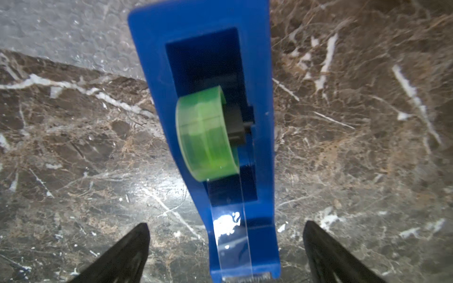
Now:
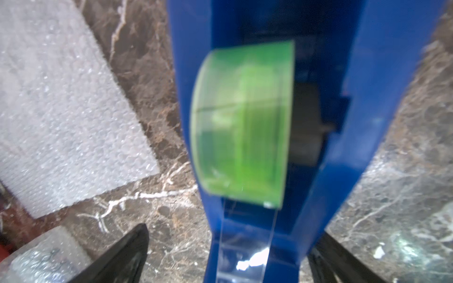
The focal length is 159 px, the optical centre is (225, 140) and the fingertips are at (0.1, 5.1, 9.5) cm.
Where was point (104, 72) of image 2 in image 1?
out of view
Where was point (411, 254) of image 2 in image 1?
[296, 233]
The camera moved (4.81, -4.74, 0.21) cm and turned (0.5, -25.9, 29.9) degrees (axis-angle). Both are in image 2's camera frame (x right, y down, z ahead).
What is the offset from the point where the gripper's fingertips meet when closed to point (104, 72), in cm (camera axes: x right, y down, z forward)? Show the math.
Same point in image 1: out of view, so can't triangulate
Depth ≈ 13.0 cm
Right of the camera ≈ -9.9 cm
Down from the camera ≈ -5.2 cm
From the fingertips = (right, down, depth) - fingertips = (-9.9, -5.2, 13.0) - (0.1, 5.1, 9.5) = (-10.0, -10.3, 3.5) cm
Between the fingers? no
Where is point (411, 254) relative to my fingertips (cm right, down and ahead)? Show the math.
Same point in image 1: (296, 233)
Lens distortion: small, but non-square pixels can throw off triangulation
Depth ≈ 10.9 cm
Right of the camera ≈ 12.8 cm
Down from the camera ≈ 7.3 cm
From the fingertips = (right, down, depth) - fingertips = (12.8, 7.3, 10.9) - (0.1, 5.1, 9.5) = (12.7, 2.2, 1.4) cm
Between the fingers? no
